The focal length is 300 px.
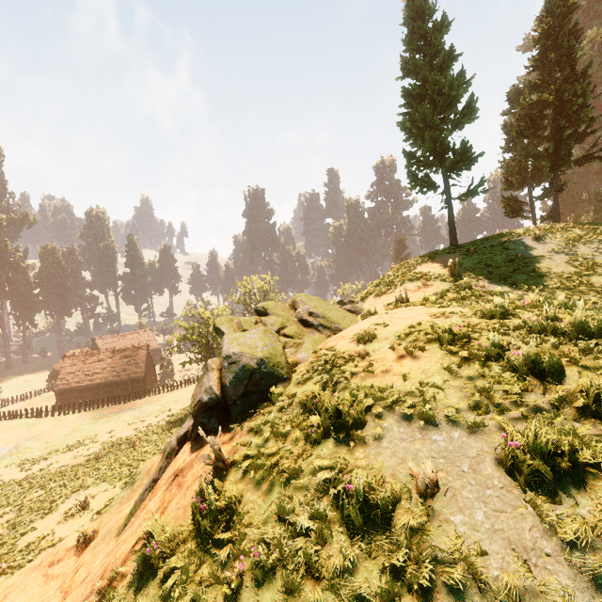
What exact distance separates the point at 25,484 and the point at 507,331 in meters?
30.4

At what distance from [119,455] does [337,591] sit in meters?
24.4

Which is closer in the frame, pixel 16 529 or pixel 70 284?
pixel 16 529

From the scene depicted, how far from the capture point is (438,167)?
21.0 metres

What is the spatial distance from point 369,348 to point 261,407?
2662 millimetres

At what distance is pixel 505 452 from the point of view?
348 centimetres

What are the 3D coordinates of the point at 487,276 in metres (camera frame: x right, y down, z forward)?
(8.42, -1.12, 13.57)

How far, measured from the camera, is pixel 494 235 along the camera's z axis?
19203mm

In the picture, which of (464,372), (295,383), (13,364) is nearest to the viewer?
(464,372)

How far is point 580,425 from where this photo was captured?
3.61 metres

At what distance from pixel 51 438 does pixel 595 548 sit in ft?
135

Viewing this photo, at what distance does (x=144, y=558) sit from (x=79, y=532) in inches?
331

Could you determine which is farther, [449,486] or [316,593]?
[449,486]

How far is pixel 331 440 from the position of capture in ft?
15.3

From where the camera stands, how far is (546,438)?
341 centimetres

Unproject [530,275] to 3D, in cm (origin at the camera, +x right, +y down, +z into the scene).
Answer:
(1005, -113, 1315)

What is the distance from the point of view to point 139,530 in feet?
19.4

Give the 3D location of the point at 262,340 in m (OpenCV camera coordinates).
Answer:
(-0.95, 0.99, 7.48)

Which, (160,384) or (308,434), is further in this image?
(160,384)

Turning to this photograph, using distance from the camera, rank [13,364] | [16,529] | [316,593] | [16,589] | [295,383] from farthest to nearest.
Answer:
1. [13,364]
2. [16,529]
3. [16,589]
4. [295,383]
5. [316,593]

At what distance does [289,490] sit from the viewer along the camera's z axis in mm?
4266

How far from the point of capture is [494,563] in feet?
8.96

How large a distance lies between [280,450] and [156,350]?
251 feet
